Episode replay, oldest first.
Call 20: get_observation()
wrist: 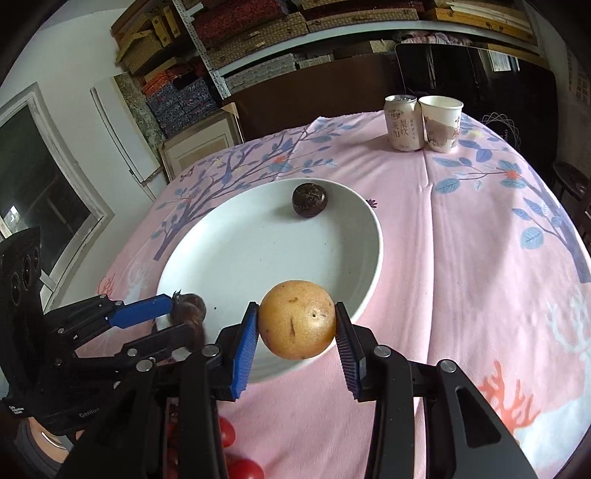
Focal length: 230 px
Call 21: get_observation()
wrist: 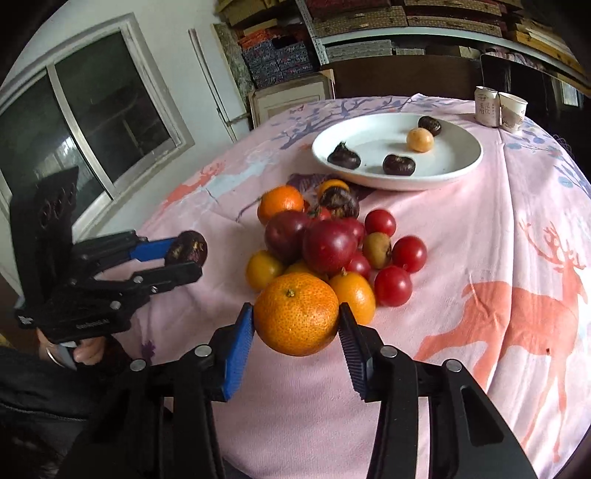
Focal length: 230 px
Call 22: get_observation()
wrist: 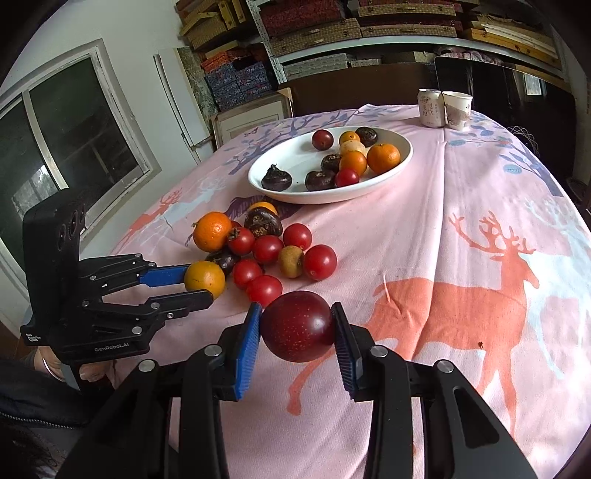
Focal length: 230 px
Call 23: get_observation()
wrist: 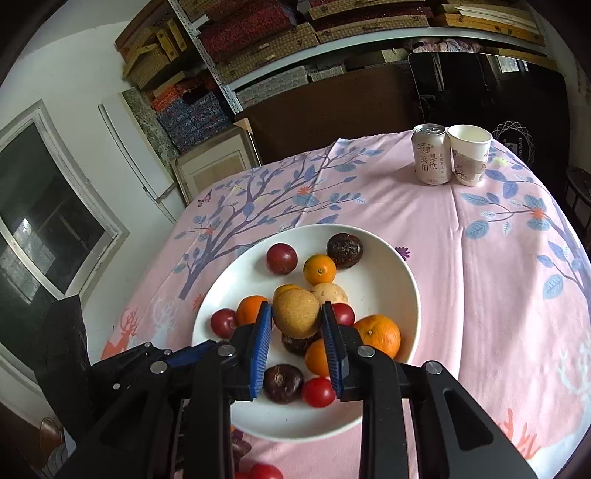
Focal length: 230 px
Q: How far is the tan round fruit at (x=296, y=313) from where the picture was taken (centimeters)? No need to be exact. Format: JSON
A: {"value_cm": 12}
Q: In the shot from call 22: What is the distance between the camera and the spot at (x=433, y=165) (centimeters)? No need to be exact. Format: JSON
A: {"value_cm": 28}
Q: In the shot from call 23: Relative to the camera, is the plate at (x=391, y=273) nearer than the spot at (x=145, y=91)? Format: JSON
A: {"value": true}
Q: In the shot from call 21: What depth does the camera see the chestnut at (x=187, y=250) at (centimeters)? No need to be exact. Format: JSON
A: {"value_cm": 16}
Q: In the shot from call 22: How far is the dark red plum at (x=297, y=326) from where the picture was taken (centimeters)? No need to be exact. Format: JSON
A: {"value_cm": 10}
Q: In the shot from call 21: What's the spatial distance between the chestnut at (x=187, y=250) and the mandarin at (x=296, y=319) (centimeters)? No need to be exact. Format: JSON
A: {"value_cm": 11}
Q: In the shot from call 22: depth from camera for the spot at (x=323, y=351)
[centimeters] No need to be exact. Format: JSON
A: {"value_cm": 10}
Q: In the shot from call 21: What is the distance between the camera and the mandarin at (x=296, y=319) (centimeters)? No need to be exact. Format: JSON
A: {"value_cm": 10}
